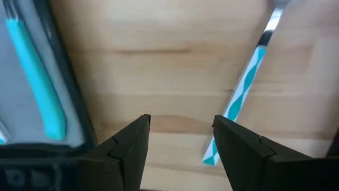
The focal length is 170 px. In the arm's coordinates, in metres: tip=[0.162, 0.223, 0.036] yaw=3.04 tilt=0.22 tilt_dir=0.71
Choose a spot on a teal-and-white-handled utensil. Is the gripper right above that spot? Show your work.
Teal-and-white-handled utensil: pixel (239, 100)
Going straight down, the gripper lands at: (189, 88)
Error right in the picture ≈ 0.043 m
Error up in the picture ≈ -0.005 m
Picture right, in the arm's axes = (cos(yaw), sin(yaw)) = (cos(3.04), sin(3.04)) = (-0.995, 0.101)
Picture up, in the arm's axes = (-sin(yaw), cos(yaw)) = (-0.101, -0.995)
Move = error right * picture right + error up * picture up = 0.043 * (-0.995, 0.101) + (-0.005) * (-0.101, -0.995) = (-0.042, 0.009) m
Goal = tip + move = (0.162, 0.223) + (-0.042, 0.009) = (0.120, 0.232) m
Length of the move = sqrt((-0.042)^2 + 0.009^2) = 0.043 m
Lined up (within 0.02 m)? 0.043 >= 0.02, so no
